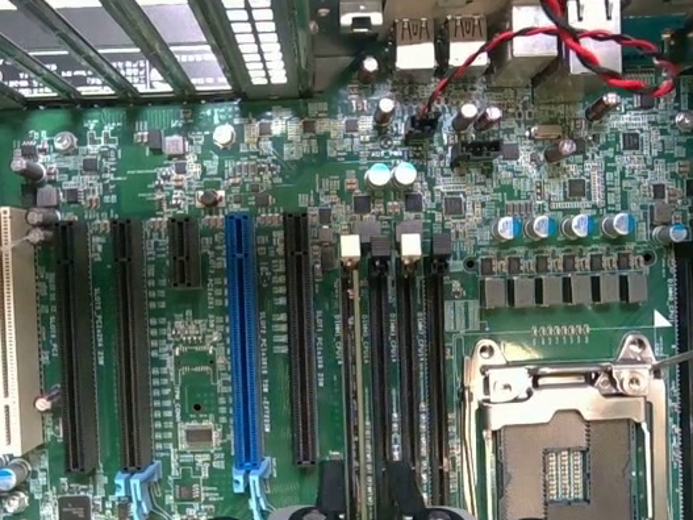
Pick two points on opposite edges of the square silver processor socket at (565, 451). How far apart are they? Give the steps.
Physical size ≈ 6.9 cm
Edges: (485, 453), (667, 449)
Size in pixels = √((667 - 485)² + (453 - 449)²) = 182 px
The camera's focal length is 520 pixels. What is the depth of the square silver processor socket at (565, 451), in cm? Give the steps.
Distance from the camera = focal length · physical size / size in pixels = 520 · 6.9 / 182 = 19.7 cm
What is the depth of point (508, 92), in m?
0.19
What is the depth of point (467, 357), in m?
0.19
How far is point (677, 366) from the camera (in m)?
0.19
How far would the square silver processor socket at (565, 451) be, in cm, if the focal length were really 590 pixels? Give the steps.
Distance from the camera = focal length · physical size / size in pixels = 590 · 6.9 / 182 = 22.4 cm
